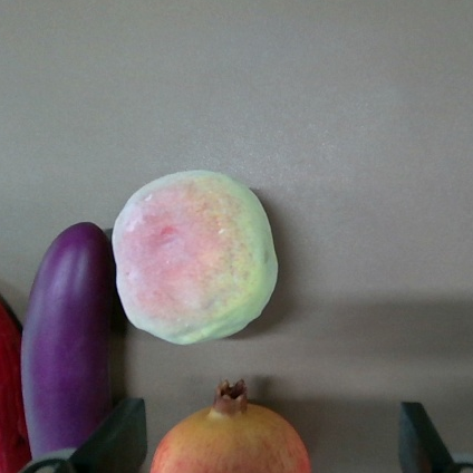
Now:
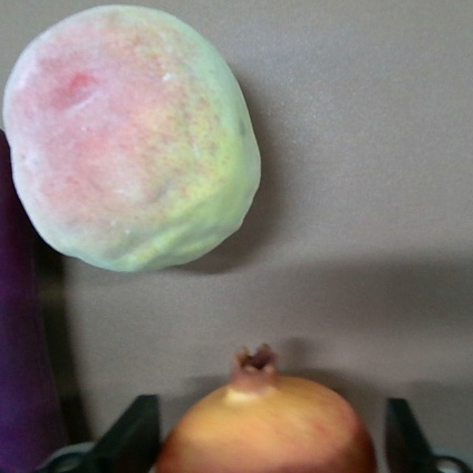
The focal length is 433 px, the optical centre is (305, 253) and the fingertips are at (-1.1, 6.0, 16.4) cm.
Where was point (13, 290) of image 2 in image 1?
[95, 341]
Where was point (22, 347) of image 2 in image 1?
[97, 383]
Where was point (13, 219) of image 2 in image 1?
[101, 291]
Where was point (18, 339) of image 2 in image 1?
[95, 377]
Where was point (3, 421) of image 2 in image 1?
[79, 433]
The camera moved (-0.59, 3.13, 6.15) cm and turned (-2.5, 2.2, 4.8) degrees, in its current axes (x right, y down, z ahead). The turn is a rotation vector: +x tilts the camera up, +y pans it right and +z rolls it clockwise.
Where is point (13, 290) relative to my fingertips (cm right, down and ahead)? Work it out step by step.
Same point in image 1: (95, 341)
Lens distortion: small
Without the rotation = (95, 341) rotated by (2.5, -2.2, -4.8) degrees = (84, 341)
Disparity in x = 84 − 13 = 71 px
Pixels from centre = 84 − 305 = -221 px
Depth = (focal length × move right − pixels from centre × move ahead) ÷ disparity = (433 × (-0.59) − (-221) × 6.15) ÷ 71 = (-255.47 − (-1359.15)) ÷ 71 = 1103.68 ÷ 71 = 15.5 cm
Right of the camera = (x − centre x) × depth ÷ focal length = (13 − 305) × 15.5 ÷ 433 = -10.5 cm
Down from the camera = (y − centre y) × depth ÷ focal length = (290 − 253) × 15.5 ÷ 433 = 1.3 cm
From the fingertips = (right, down, depth) − fingertips = (-10.5, 1.3, 15.5) − (-1.1, 6.0, 16.4) = (-9.4, -4.7, -0.9) cm
Between the fingers? no
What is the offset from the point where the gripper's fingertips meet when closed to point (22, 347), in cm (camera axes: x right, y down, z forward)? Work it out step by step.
Same point in image 1: (97, 383)
Lens distortion: small
Without the rotation = (97, 383) rotated by (2.5, -2.2, -4.8) degrees = (90, 383)
Disparity in x = 90 − 22 = 68 px
Pixels from centre = 90 − 305 = -215 px
Depth = (focal length × move right − pixels from centre × move ahead) ÷ disparity = (433 × (-0.59) − (-215) × 6.15) ÷ 68 = (-255.47 − (-1322.25)) ÷ 68 = 1066.78 ÷ 68 = 15.7 cm
Right of the camera = (x − centre x) × depth ÷ focal length = (22 − 305) × 15.7 ÷ 433 = -10.3 cm
Down from the camera = (y − centre y) × depth ÷ focal length = (347 − 253) × 15.7 ÷ 433 = 3.4 cm
From the fingertips = (right, down, depth) − fingertips = (-10.3, 3.4, 15.7) − (-1.1, 6.0, 16.4) = (-9.2, -2.6, -0.7) cm
Between the fingers? no
